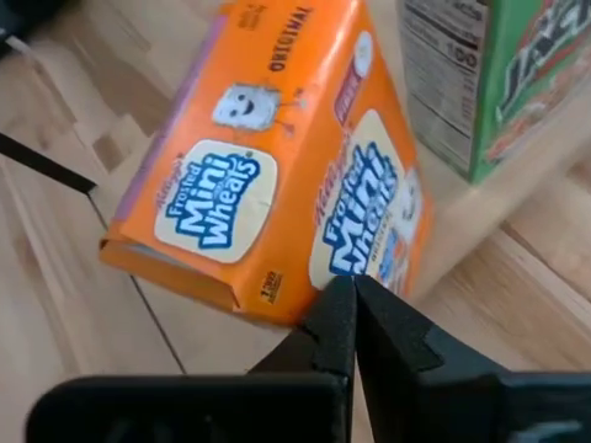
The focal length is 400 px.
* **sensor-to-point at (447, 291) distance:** 21.7 centimetres
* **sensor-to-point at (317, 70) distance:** 9.0 centimetres
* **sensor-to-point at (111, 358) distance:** 27.9 centimetres
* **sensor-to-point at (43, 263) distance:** 33.4 centimetres
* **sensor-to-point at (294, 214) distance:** 8.9 centimetres
